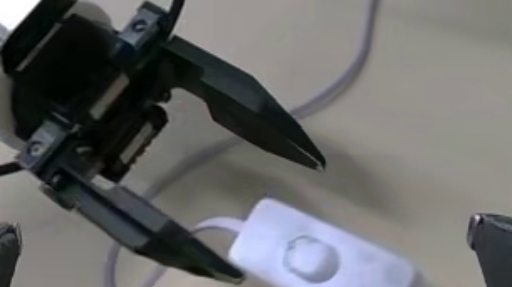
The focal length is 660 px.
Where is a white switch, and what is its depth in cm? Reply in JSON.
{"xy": [313, 257], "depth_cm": 20.6}
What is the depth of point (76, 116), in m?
0.247
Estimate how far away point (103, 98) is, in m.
0.252
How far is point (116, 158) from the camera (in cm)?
27.7
